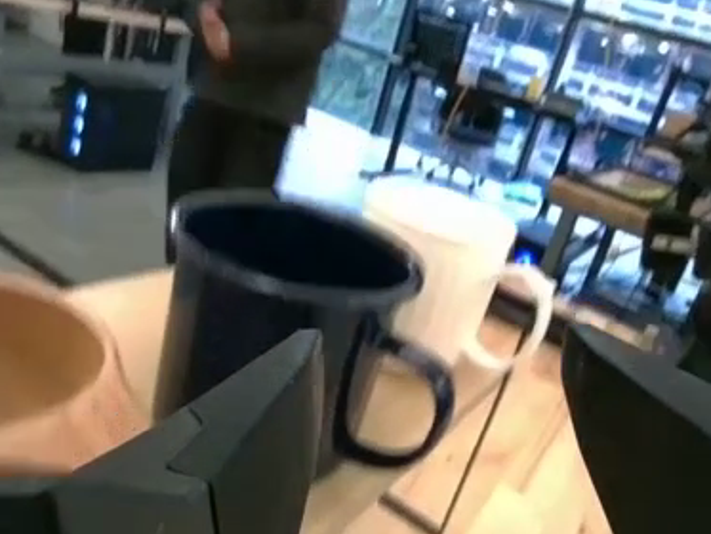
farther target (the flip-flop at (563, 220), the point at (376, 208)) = not in this picture
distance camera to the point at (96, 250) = 245.9 centimeters
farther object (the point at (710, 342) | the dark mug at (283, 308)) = the point at (710, 342)
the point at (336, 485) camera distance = 25.8 centimeters
